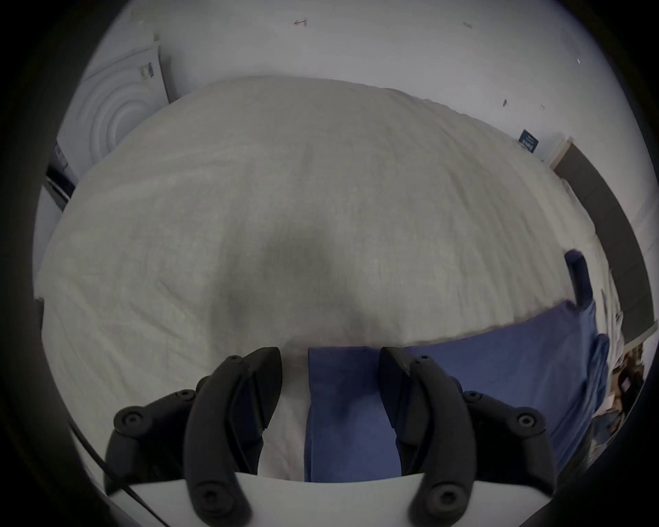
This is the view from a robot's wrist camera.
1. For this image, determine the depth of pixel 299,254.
5.7 in
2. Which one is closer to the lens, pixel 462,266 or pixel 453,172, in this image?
pixel 462,266
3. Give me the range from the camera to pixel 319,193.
6.8 in
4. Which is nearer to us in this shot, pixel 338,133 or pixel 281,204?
pixel 281,204
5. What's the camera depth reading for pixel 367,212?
6.6 in
